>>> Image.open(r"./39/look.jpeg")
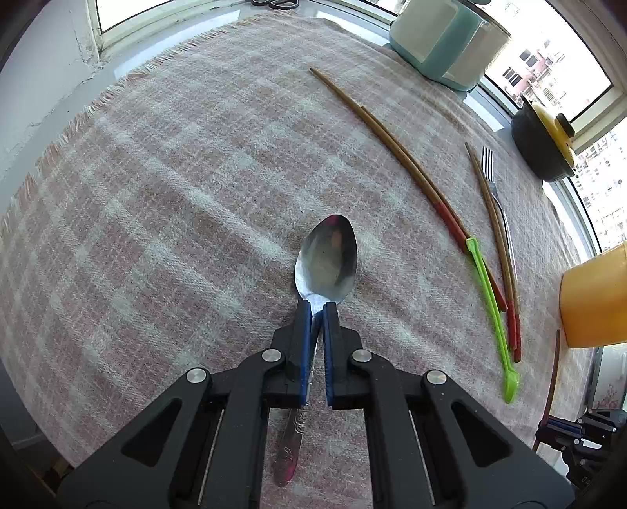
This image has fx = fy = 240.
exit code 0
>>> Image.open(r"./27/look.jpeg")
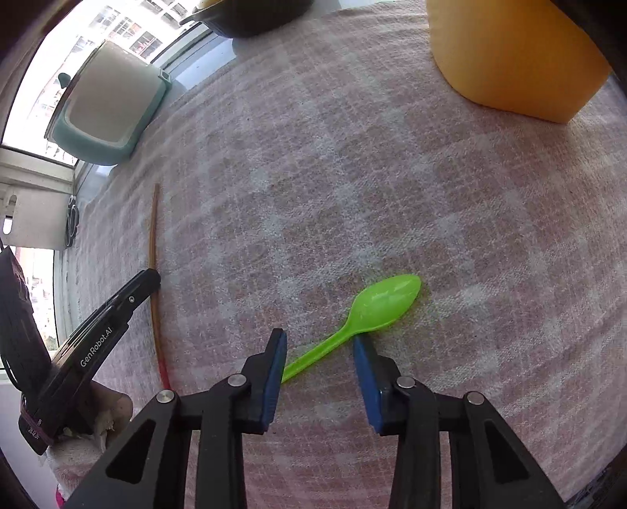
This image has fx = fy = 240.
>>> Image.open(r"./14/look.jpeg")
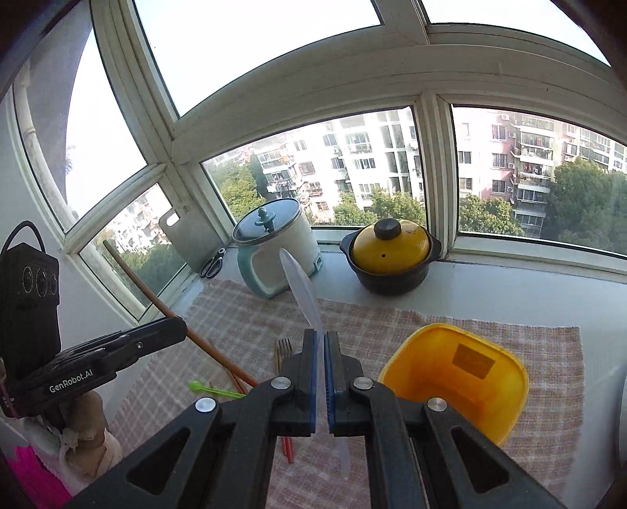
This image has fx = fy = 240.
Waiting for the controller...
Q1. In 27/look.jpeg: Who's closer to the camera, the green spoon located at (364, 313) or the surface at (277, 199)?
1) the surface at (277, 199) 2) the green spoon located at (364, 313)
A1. 2) the green spoon located at (364, 313)

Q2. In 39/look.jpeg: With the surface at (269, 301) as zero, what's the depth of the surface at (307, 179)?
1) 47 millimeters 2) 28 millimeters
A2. 2) 28 millimeters

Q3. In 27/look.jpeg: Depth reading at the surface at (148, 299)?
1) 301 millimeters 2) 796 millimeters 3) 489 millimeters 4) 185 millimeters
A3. 4) 185 millimeters

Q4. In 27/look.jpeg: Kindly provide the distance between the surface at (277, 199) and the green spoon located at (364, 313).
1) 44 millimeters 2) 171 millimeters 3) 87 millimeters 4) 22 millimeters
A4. 3) 87 millimeters

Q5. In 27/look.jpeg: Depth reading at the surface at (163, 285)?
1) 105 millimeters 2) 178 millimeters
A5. 2) 178 millimeters

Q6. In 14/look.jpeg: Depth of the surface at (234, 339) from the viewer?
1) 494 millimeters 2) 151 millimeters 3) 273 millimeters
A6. 1) 494 millimeters

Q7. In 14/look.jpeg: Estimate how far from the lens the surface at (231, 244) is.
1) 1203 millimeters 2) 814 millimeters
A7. 2) 814 millimeters

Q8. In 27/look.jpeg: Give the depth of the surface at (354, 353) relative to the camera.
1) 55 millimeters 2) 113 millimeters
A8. 2) 113 millimeters

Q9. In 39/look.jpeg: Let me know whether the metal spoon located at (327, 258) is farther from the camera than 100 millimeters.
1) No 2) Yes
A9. 2) Yes

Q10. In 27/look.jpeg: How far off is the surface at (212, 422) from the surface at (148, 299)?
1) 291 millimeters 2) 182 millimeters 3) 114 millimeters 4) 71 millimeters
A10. 2) 182 millimeters

